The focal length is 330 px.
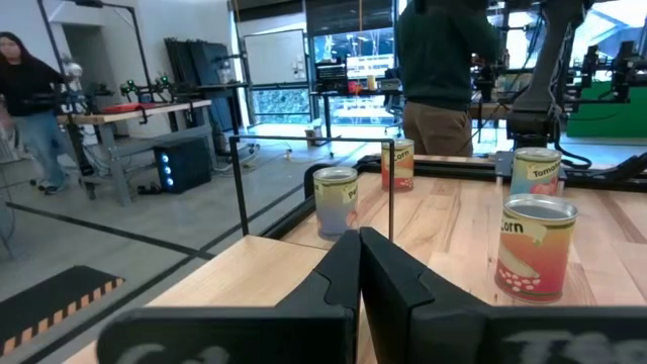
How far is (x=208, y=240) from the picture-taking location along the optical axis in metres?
2.227

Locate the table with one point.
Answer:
(450, 228)

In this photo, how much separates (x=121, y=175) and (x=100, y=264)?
124.3 cm

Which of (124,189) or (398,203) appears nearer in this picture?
(398,203)

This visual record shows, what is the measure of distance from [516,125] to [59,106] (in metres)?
3.821

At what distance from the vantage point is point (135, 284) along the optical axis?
175.8 centimetres

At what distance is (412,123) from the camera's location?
1361mm

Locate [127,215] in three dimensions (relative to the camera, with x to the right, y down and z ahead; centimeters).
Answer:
(-165.8, 25.5, 271.0)

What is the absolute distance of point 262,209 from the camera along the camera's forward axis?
2692 millimetres

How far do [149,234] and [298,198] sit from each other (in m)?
1.182

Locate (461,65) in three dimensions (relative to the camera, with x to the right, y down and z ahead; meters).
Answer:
(0.504, -0.449, 1.218)

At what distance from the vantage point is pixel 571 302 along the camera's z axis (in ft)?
1.130

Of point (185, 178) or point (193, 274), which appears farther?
point (185, 178)

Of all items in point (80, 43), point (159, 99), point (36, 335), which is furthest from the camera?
point (80, 43)

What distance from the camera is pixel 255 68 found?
4914mm

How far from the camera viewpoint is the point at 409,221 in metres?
0.551

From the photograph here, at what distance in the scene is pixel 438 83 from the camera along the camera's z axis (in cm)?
125.2

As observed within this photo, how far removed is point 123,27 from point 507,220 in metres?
5.126
